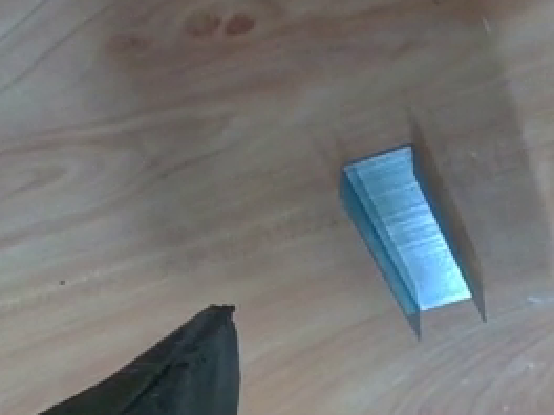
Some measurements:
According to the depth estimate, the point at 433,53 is 13.1 cm from the camera.
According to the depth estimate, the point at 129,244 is 16.1 cm from the camera.
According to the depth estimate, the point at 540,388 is 17.7 cm from the camera.
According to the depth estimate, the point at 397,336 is 17.0 cm from the camera.
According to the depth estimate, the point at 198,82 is 13.9 cm from the camera.
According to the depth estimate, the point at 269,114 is 14.1 cm from the camera.
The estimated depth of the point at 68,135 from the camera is 14.7 cm.
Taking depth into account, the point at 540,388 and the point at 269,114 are 8.2 cm apart.
